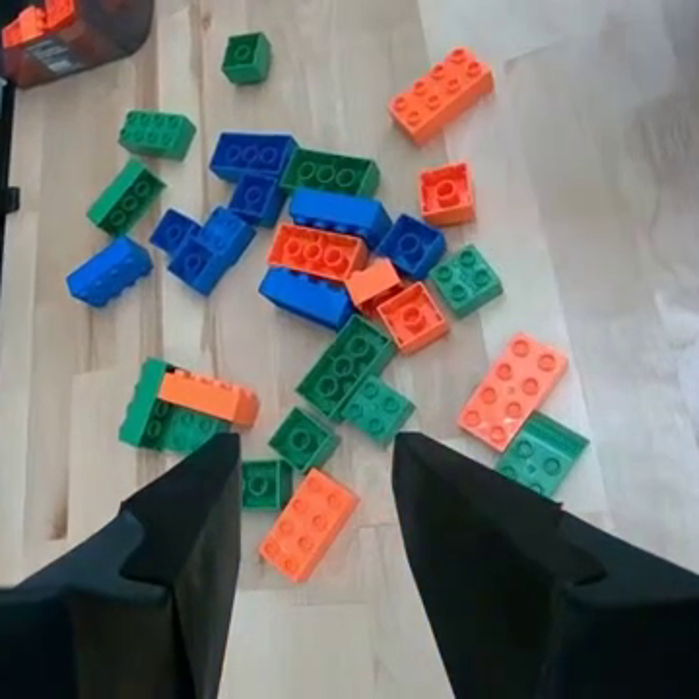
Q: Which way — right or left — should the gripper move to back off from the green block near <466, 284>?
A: left
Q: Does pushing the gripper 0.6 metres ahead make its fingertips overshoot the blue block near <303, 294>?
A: yes
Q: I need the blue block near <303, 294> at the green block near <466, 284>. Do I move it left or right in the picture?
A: right
